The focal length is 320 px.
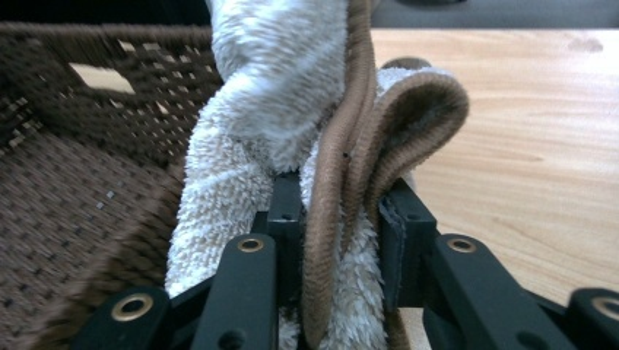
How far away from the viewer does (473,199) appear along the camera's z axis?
207 millimetres

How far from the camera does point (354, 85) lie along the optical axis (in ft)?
0.297

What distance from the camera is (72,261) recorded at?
0.222m

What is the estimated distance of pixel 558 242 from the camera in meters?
0.179

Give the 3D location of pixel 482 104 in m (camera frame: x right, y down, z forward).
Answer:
(0.144, -0.059, 0.263)

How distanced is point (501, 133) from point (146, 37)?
250 mm

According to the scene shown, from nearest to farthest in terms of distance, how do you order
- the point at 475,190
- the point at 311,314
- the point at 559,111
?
1. the point at 311,314
2. the point at 475,190
3. the point at 559,111

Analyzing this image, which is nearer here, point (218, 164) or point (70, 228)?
point (218, 164)

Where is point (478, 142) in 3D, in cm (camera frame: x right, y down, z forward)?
(12.7, -2.4, 23.8)

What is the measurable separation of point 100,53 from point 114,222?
121mm

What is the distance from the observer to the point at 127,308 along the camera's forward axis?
0.186 feet

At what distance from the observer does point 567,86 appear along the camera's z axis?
0.842ft

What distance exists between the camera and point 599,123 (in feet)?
0.744

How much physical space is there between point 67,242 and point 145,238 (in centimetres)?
13.4

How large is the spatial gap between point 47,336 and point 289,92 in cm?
12.9

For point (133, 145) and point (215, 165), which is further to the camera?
point (133, 145)

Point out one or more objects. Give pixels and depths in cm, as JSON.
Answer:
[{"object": "folded white towel", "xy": [278, 94], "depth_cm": 9.1}]

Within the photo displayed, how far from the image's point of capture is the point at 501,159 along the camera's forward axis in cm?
22.3
